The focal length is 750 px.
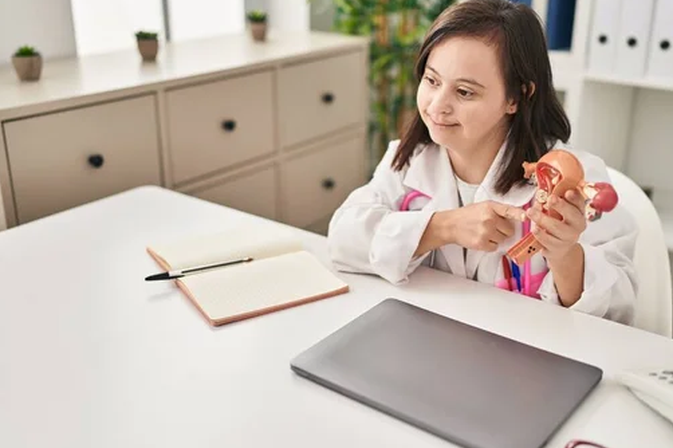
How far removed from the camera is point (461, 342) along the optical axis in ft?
3.08

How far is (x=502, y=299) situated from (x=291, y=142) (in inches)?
48.9

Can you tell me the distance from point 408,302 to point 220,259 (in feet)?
1.02

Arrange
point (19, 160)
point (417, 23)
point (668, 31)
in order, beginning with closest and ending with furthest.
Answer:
point (19, 160) < point (668, 31) < point (417, 23)

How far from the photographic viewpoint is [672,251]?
2.01m

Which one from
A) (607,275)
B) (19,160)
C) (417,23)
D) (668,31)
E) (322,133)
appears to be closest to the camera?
(607,275)

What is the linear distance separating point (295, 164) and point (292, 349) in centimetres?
134

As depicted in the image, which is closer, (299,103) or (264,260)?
(264,260)

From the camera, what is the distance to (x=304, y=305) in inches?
41.7

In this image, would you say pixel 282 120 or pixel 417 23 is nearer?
pixel 282 120

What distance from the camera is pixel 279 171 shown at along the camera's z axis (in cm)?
218

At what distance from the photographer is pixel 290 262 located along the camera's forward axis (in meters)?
1.18

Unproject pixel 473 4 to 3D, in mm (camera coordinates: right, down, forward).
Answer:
(195, -310, 1060)

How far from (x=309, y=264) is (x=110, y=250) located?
34 cm

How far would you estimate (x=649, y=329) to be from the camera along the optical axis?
1.16 metres

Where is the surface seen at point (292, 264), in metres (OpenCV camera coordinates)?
(-0.07, 0.06, 1.17)

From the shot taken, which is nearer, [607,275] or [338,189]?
[607,275]

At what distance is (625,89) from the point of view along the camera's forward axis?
7.40 ft

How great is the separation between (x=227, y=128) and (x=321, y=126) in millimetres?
414

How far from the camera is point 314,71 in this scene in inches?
86.8

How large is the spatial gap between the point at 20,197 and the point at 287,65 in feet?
2.82

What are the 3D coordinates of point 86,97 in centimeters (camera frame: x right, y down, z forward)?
(-54, -27, 162)

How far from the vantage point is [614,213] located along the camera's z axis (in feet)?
3.58
